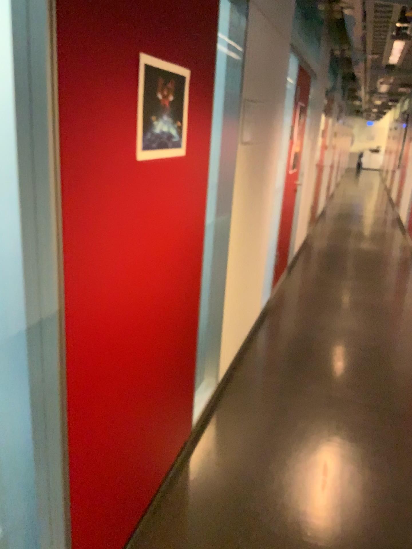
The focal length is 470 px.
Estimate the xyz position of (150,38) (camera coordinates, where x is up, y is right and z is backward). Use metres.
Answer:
(0.63, -0.15, -1.28)

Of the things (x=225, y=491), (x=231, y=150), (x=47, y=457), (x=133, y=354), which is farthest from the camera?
(x=231, y=150)

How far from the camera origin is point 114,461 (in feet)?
5.01

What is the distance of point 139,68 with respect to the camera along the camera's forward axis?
1250 mm

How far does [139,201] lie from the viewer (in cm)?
141

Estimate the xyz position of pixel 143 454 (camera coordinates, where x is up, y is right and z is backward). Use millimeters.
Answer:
(-716, -236, -1788)

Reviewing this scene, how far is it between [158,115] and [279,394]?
200 cm

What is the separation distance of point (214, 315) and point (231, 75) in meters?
1.32

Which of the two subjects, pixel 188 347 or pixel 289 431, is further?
pixel 289 431

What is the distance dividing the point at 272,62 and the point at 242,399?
7.21ft

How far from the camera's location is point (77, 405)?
1236 mm

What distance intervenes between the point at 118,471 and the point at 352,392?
72.7 inches

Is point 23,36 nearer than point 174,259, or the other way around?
point 23,36

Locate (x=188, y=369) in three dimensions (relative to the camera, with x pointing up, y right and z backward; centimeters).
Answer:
(-47, -8, -218)

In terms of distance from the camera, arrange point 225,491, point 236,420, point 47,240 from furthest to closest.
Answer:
1. point 236,420
2. point 225,491
3. point 47,240

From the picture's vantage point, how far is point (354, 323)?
4086 millimetres

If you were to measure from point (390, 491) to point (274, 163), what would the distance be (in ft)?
7.46

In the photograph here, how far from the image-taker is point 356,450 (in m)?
2.42

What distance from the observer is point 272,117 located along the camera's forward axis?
129 inches

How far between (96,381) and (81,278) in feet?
1.11

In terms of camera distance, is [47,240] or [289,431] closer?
[47,240]

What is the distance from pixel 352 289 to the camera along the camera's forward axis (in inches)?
196

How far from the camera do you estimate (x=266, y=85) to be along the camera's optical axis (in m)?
3.08
